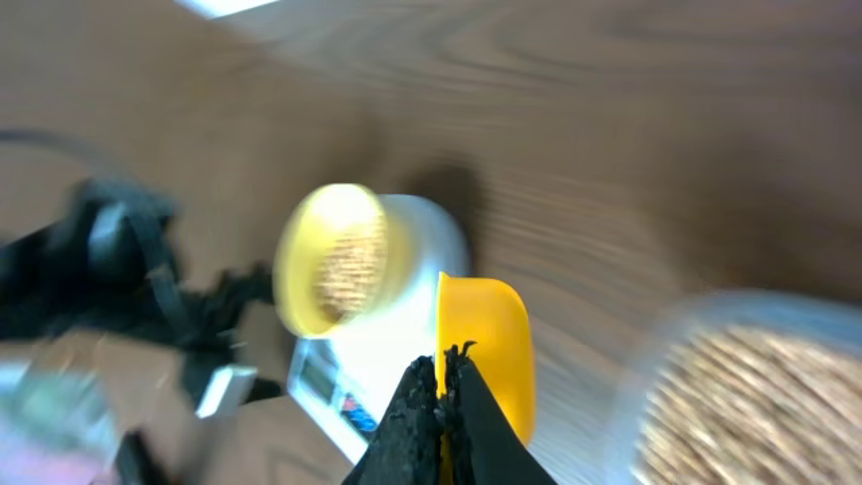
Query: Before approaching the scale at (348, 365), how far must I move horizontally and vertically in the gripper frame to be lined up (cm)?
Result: 7.0 centimeters left, then 18.7 centimeters down
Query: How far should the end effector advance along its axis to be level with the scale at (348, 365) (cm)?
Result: 22.9 centimeters
